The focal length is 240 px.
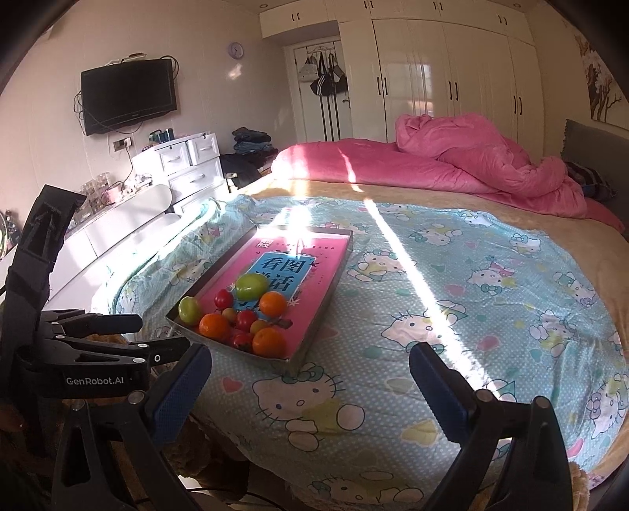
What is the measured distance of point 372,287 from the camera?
0.371 m

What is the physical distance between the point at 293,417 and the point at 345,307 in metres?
0.171

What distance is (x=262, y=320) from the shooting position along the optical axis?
0.310 meters

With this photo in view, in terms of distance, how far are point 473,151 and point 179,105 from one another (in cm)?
201.1

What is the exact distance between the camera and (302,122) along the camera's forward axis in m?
3.039

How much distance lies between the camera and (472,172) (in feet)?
2.111

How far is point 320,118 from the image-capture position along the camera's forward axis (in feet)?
9.603

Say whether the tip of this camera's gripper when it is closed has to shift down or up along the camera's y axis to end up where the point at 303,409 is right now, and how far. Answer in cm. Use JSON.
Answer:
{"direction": "down", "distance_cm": 10.8}

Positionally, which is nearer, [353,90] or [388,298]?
[388,298]

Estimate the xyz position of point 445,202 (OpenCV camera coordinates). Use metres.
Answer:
(0.408, -0.222, 0.632)

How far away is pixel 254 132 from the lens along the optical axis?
204.2 cm

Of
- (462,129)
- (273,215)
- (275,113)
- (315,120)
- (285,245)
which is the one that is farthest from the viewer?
(315,120)

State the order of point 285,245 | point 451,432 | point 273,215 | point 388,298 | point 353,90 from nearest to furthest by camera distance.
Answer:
point 451,432
point 388,298
point 285,245
point 273,215
point 353,90

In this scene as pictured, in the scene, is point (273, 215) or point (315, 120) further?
point (315, 120)

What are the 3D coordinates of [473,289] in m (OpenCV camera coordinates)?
(0.265, 0.024, 0.333)

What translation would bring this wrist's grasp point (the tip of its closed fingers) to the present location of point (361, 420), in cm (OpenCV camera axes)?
(5.0, 11.1, 8.1)

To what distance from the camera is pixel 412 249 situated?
0.452 meters

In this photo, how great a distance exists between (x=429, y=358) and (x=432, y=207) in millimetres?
625

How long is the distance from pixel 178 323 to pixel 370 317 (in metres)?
0.290

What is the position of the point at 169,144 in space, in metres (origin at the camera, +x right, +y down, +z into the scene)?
(-0.895, -0.820, 1.162)

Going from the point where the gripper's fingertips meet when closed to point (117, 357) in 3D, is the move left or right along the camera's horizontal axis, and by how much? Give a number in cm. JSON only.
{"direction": "left", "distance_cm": 11.2}

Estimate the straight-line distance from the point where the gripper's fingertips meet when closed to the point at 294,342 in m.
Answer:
0.180

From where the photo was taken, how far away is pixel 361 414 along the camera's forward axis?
215 mm

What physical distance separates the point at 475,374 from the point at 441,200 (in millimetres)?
592

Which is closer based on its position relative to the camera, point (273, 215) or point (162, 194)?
point (273, 215)

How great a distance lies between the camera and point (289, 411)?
0.234 m

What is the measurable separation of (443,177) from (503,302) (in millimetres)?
599
